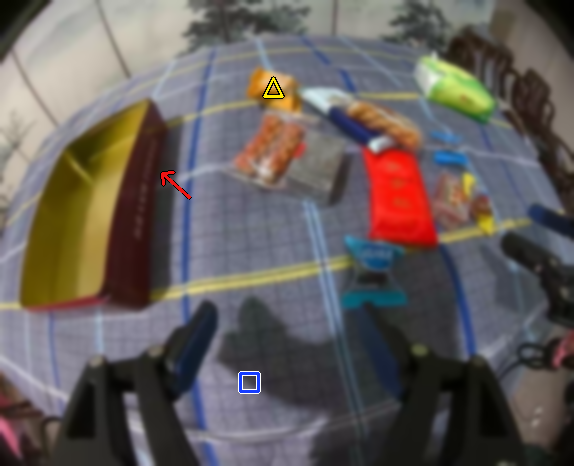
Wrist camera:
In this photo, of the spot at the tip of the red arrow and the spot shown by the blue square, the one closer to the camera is the spot shown by the blue square.
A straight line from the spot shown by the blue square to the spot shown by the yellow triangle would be 11 inches long.
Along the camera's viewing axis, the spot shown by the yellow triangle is 9 inches out.
